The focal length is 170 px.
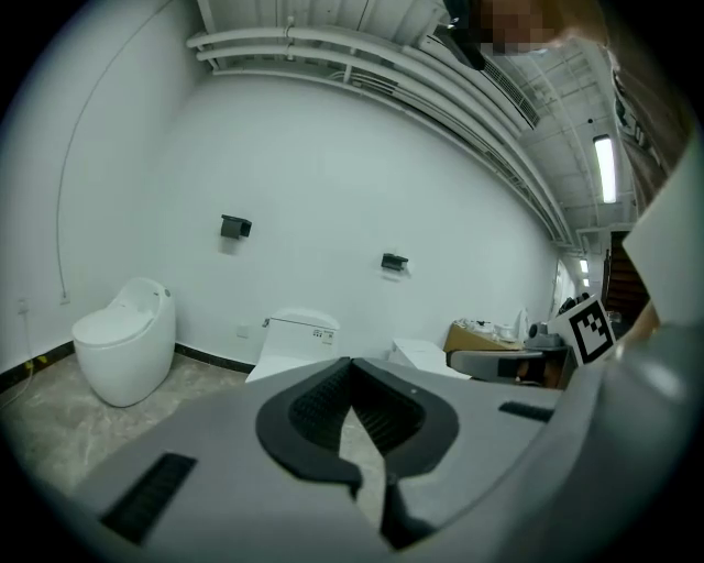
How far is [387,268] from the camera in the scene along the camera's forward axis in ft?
4.12

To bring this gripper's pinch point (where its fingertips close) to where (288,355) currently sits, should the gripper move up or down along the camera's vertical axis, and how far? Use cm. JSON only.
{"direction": "down", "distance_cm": 34.5}

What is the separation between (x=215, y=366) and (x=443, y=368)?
5.304 feet

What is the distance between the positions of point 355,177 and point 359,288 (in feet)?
2.76

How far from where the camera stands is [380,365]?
92 mm

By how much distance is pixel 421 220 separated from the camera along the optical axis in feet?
4.27

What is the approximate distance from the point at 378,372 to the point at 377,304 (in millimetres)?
1201

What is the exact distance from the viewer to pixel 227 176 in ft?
3.00

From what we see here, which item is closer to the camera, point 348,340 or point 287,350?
point 287,350

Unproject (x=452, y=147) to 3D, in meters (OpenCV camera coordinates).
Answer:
(1.095, -1.419, 1.354)

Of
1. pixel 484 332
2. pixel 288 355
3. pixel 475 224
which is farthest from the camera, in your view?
pixel 475 224

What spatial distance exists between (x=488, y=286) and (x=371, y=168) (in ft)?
5.81

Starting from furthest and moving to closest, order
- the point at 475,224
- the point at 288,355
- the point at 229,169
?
the point at 475,224 > the point at 229,169 > the point at 288,355

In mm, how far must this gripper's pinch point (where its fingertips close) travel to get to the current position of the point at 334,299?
1079

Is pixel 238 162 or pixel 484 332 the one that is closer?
pixel 238 162

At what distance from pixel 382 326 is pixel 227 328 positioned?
117.1 cm

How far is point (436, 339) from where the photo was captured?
4.733 feet

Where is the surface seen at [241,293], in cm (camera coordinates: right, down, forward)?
(-75.3, 9.9, 101.6)

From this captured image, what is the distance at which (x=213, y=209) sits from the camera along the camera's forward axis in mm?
918

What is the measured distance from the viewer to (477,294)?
154.6 centimetres

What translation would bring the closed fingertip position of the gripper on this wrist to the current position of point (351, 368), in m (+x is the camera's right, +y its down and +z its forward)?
(-0.008, 0.004, -0.012)

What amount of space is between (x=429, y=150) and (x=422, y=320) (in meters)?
1.63

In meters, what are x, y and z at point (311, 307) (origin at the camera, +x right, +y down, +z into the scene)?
(-0.279, 0.203, 1.141)

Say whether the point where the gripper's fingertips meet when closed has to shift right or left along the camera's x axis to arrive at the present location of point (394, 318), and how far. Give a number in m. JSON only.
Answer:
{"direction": "right", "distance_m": 0.341}

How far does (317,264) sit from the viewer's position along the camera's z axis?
1.13m

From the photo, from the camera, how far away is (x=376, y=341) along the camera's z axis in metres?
1.29
